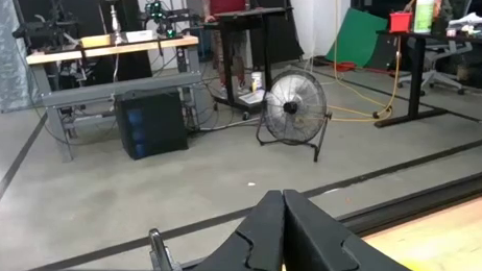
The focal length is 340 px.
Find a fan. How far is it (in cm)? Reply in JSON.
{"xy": [294, 116], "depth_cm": 233.0}
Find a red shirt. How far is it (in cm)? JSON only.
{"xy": [227, 0], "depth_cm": 308.9}
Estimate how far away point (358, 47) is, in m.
4.461
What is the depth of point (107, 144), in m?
2.870
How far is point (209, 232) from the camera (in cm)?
168.3
